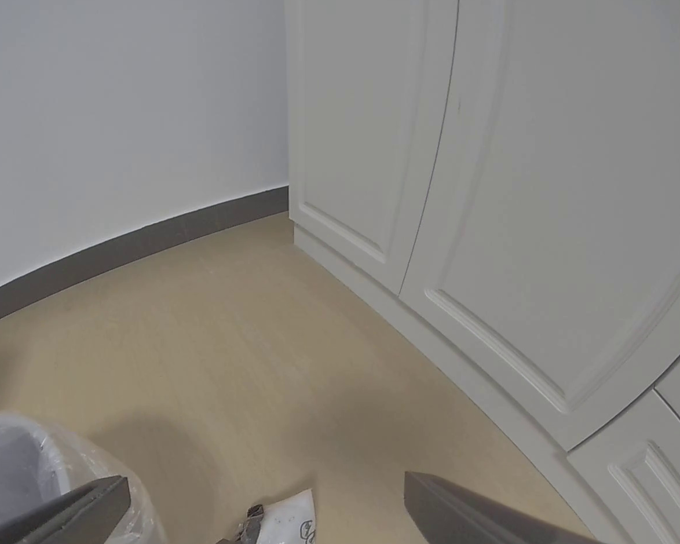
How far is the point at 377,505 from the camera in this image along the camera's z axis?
0.357 meters

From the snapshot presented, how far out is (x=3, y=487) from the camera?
0.420 ft

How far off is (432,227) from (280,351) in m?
0.354

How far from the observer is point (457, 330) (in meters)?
0.506

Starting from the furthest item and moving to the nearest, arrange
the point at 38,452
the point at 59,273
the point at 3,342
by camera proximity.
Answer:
1. the point at 59,273
2. the point at 3,342
3. the point at 38,452

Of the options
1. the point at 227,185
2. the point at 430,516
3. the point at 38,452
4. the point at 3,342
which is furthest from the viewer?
the point at 227,185

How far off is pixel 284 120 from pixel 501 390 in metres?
0.893

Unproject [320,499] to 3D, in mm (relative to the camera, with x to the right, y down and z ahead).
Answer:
(-12, 317, 352)

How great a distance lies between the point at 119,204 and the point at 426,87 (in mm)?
747

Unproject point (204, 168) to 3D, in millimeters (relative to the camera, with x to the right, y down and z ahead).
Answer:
(-369, -310, 794)

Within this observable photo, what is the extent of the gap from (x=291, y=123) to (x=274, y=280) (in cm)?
38.2

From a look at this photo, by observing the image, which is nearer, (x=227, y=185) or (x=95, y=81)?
(x=95, y=81)

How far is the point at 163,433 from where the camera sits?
0.382 m

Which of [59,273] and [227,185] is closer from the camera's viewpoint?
[59,273]

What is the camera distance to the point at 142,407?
0.410 metres

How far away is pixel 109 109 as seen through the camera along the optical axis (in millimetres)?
546

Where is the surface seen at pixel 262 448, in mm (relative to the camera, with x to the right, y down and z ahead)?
(-110, 271, 400)

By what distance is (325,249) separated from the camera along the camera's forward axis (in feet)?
2.535

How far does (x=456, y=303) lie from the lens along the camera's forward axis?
19.81 inches

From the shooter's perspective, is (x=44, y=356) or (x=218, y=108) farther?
(x=218, y=108)

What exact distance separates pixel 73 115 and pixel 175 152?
0.278 metres

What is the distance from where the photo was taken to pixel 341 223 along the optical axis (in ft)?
2.225

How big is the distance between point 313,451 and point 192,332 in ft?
1.161
